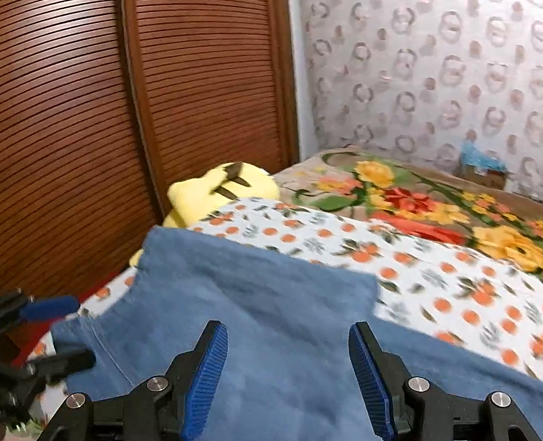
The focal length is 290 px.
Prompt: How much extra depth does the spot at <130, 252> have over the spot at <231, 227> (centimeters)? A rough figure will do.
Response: 47 centimetres

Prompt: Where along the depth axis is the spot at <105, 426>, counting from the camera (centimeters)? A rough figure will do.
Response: 6 centimetres

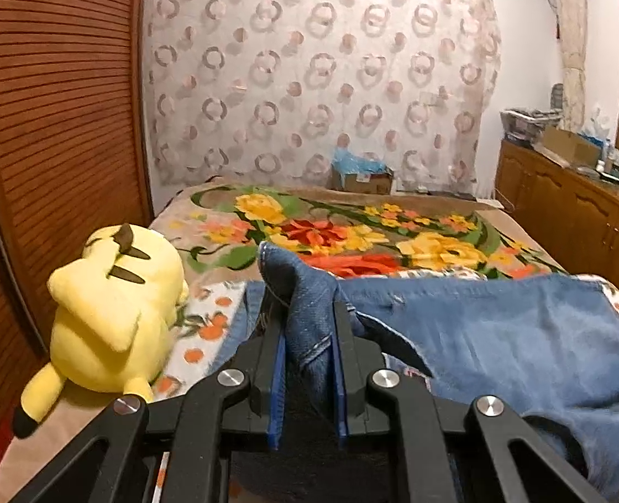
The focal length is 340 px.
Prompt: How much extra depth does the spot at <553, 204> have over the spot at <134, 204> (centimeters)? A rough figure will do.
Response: 49 centimetres

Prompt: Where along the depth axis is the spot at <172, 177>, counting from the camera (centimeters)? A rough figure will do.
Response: 212 centimetres

